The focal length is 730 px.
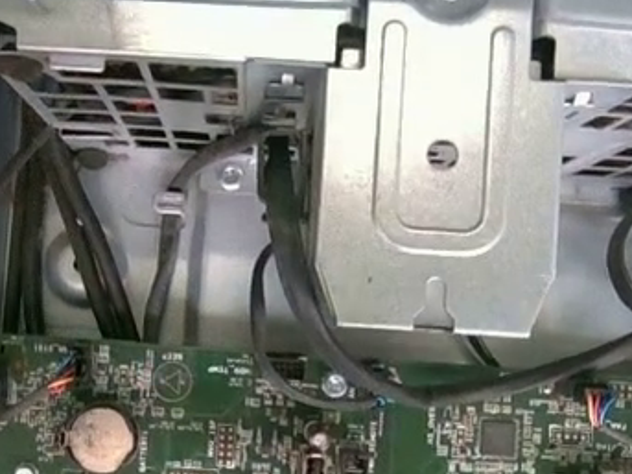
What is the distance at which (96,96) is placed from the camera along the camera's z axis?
182 mm

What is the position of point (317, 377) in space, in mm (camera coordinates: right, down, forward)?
(0, 44, 227)

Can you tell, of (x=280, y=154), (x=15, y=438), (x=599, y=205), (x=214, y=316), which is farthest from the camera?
(x=599, y=205)

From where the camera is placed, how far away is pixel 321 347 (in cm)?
17.0

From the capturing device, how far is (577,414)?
0.234m

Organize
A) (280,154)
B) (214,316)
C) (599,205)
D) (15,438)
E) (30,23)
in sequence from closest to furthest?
1. (30,23)
2. (280,154)
3. (15,438)
4. (214,316)
5. (599,205)

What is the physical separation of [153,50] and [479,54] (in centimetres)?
6.7

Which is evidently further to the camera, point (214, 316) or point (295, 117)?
point (214, 316)

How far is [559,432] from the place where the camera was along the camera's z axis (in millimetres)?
233

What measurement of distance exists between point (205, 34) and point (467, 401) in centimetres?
13.3

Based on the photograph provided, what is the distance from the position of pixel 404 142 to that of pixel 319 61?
24mm

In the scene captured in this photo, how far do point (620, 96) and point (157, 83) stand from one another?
0.102m

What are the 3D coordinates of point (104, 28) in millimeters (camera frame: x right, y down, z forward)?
(-44, -43, 152)

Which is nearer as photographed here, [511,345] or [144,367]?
[144,367]

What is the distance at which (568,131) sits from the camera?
19.7cm

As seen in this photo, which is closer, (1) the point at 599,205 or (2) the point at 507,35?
(2) the point at 507,35

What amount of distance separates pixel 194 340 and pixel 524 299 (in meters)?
0.119

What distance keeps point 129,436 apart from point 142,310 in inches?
1.74

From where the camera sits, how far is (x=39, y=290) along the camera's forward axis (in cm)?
23.4

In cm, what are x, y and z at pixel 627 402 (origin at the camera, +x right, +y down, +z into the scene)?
(9.6, 5.2, 23.6)

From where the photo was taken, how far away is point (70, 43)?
151 mm

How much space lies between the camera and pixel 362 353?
237mm

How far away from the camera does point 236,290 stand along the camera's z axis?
241 mm
